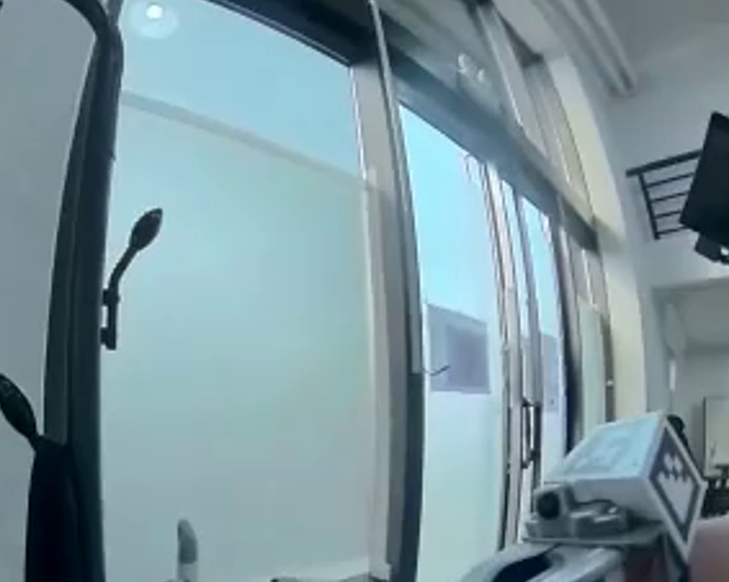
What depth does the camera see point (148, 93) at?
(A) 1.36 m
(B) 1.99 m
(C) 2.90 m
(D) 0.93 m
Answer: D
Along the viewing direction, how far away is the coat rack at (63, 433)?
(A) 0.10 m
(B) 0.19 m
Answer: B
From where the camera is, is point (436, 433) the more distant one compared to point (416, 132)?
(A) No
(B) Yes
Answer: A
Point (333, 173) or point (343, 418): which one is nearer the camera?
(A) point (333, 173)
(B) point (343, 418)
Answer: B
quick q: point (230, 91) farther from cam than point (382, 112)?
(A) No
(B) Yes
Answer: A
